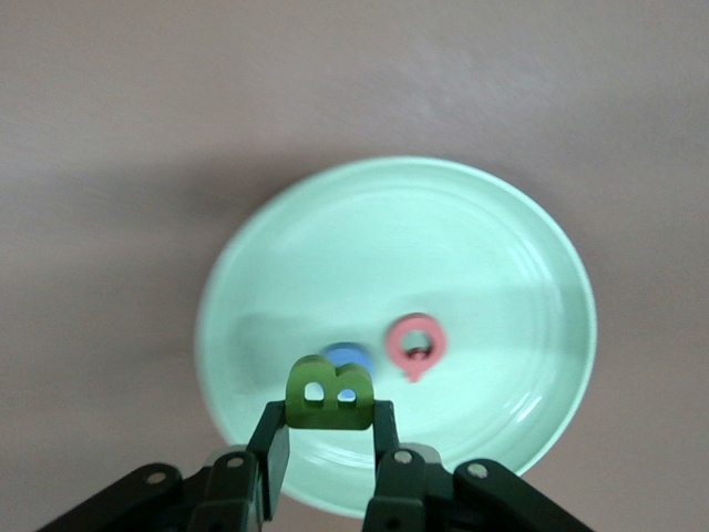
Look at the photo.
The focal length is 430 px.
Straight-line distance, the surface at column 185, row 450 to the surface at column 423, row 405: 0.15 m.
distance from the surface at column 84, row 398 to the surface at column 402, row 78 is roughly 0.25 m
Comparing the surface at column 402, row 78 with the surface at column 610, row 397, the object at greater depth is the surface at column 610, row 397.
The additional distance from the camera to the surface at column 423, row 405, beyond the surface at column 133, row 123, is 0.04 m.
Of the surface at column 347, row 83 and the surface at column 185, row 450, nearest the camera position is the surface at column 347, row 83.
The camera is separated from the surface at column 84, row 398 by 0.25 m.
